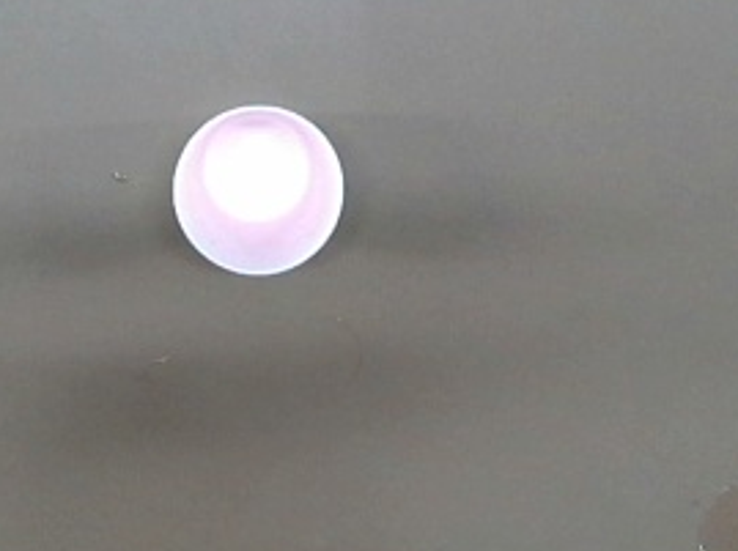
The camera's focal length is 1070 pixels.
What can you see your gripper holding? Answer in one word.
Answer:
Nothing
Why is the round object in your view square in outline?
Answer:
It isn't square; its outline is circular.
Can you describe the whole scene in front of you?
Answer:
I'm looking at a plain grey surface with soft, darker shadows across it. A round, bright white object with a pinkish-lilac tint, which looks like a cup seen from above, is in the upper left part of the view. A few tiny specks are scattered on the surface, and part of a brownish patch shows at the bottom right corner.
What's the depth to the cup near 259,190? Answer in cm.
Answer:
54cm
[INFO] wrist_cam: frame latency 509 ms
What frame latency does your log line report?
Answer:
The log line reports a frame latency of 509 ms.
